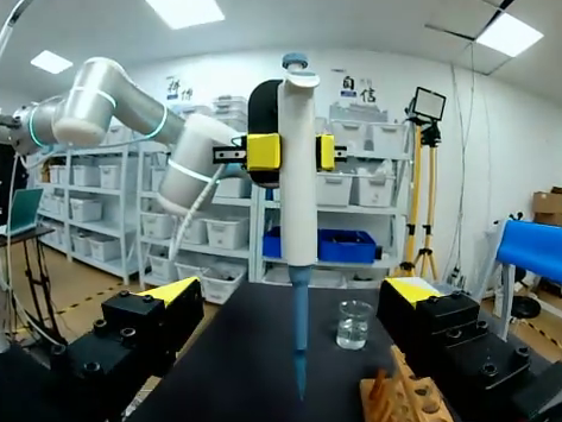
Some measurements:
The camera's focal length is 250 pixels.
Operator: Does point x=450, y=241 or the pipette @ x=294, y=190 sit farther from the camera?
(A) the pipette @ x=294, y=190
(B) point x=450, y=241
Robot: B
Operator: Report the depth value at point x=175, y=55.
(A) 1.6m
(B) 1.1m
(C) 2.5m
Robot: C
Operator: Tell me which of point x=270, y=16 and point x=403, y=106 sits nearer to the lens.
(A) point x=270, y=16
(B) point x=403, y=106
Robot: A
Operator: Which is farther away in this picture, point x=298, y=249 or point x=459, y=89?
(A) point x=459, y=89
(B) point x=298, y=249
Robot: A
